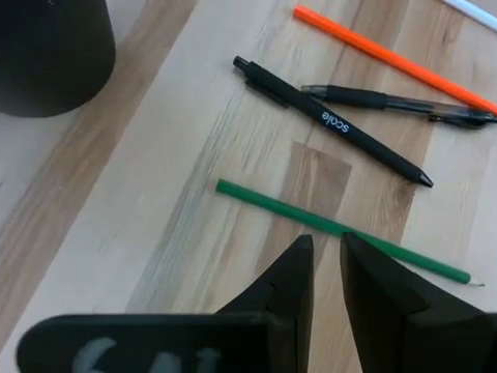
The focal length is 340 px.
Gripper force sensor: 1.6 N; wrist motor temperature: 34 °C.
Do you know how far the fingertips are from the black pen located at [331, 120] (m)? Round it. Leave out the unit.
0.12

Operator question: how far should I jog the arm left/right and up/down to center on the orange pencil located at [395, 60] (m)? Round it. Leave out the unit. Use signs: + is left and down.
(-0.06, -0.06)

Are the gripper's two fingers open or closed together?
slightly open

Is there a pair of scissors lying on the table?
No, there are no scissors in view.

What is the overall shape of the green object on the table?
long, thin and straight

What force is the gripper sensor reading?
The gripper force sensor reads 1.6 N.

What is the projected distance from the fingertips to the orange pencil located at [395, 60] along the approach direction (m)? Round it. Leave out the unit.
0.15

